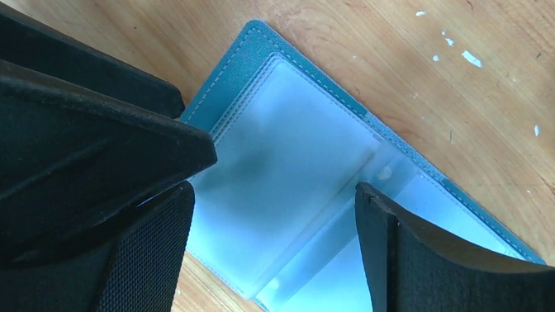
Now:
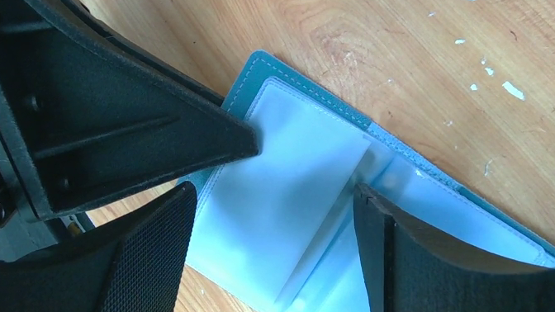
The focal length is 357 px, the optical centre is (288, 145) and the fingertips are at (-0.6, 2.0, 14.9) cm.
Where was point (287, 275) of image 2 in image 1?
[271, 261]
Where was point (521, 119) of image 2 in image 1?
[480, 86]
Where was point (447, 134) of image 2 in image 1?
[413, 105]
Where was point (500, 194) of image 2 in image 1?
[464, 158]
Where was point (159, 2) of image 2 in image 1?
out of view
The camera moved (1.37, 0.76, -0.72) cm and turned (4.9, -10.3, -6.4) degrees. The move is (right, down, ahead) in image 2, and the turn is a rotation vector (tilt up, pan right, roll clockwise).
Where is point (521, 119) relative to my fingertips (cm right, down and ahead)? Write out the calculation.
Same point in image 1: (480, 86)
Lens distortion: small
Without the rotation = (480, 86) rotated by (-4.9, 10.3, 6.4) degrees = (575, 140)
Shift in x = 575 − 521 = 54 px
Pixels from centre = 575 − 288 = 287 px
Depth = (focal length × move right − pixels from centre × move ahead) ÷ shift = (357 × 1.37 − 287 × (-0.72)) ÷ 54 = (489.09 − (-206.64)) ÷ 54 = 695.73 ÷ 54 = 12.9 cm
Right of the camera = (x − centre x) × depth ÷ focal length = (521 − 288) × 12.9 ÷ 357 = 8.4 cm
Down from the camera = (y − centre y) × depth ÷ focal length = (119 − 145) × 12.9 ÷ 357 = -0.9 cm
Offset = (right, down, depth) − fingertips = (8.4, -0.9, 12.9) − (-0.6, 2.0, 14.9) = (9.0, -2.9, -2.0) cm
If I closed now, would that point be between the fingertips? no
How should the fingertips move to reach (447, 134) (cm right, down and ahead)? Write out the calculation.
Same point in image 1: (413, 105)
Lens distortion: small
Without the rotation = (413, 105) rotated by (-4.9, 10.3, 6.4) degrees = (492, 153)
Shift in x = 492 − 447 = 45 px
Pixels from centre = 492 − 288 = 204 px
Depth = (focal length × move right − pixels from centre × move ahead) ÷ shift = (357 × 1.37 − 204 × (-0.72)) ÷ 45 = (489.09 − (-146.88)) ÷ 45 = 635.97 ÷ 45 = 14.1 cm
Right of the camera = (x − centre x) × depth ÷ focal length = (447 − 288) × 14.1 ÷ 357 = 6.3 cm
Down from the camera = (y − centre y) × depth ÷ focal length = (134 − 145) × 14.1 ÷ 357 = -0.4 cm
Offset = (right, down, depth) − fingertips = (6.3, -0.4, 14.1) − (-0.6, 2.0, 14.9) = (6.9, -2.4, -0.8) cm
If I closed now, would that point be between the fingertips? no
